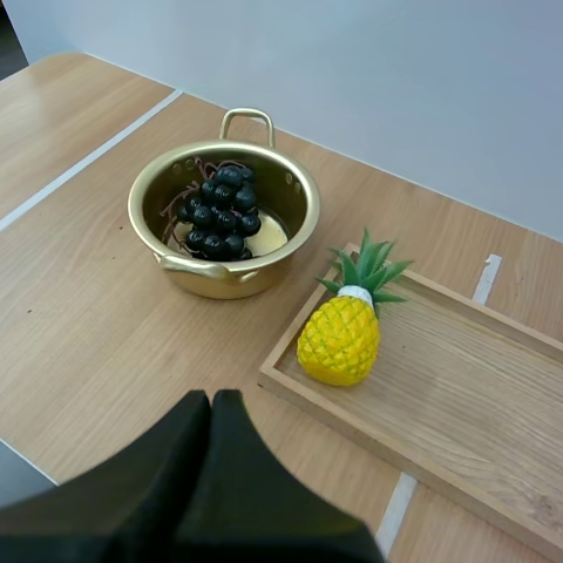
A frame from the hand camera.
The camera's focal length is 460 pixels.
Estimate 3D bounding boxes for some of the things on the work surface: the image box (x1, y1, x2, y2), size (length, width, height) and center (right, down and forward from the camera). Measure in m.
1. gold metal pot: [129, 108, 320, 299], [0.168, 0.160, 0.092], [-0.051, -0.058, 0.416] m

